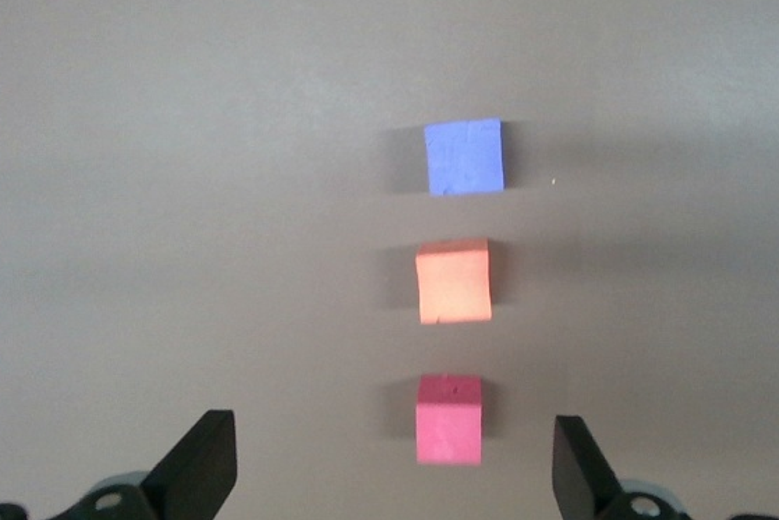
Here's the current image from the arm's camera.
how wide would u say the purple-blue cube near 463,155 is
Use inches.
2.4 in
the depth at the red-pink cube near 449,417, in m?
0.493 m
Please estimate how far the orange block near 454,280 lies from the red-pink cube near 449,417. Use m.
0.130 m
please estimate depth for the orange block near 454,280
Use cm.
46.6 cm
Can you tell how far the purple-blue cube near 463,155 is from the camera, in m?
0.441 m
